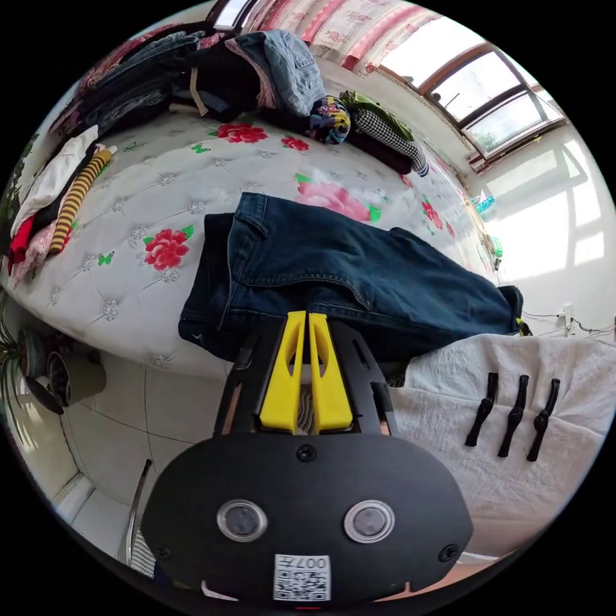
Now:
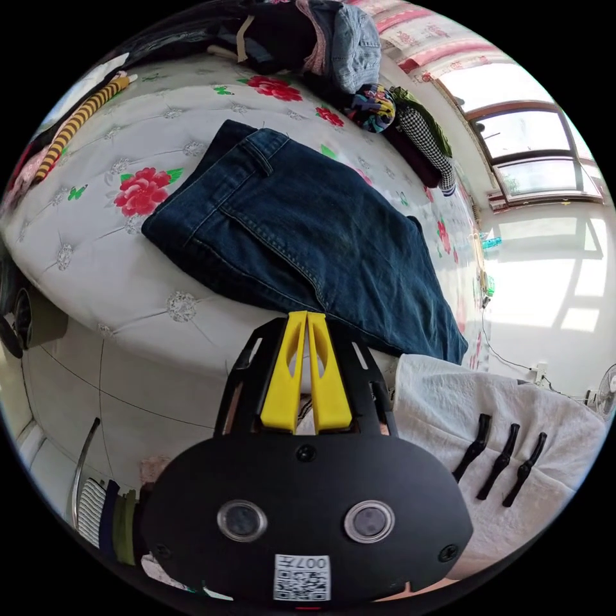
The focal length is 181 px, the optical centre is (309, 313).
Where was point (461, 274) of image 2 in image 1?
[461, 245]
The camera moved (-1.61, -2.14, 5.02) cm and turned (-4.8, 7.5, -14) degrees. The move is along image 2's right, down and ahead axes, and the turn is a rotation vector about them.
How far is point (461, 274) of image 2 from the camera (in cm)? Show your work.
Same point in image 1: (461, 245)
Lens distortion: too large to triangulate
Depth ≈ 65.0 cm
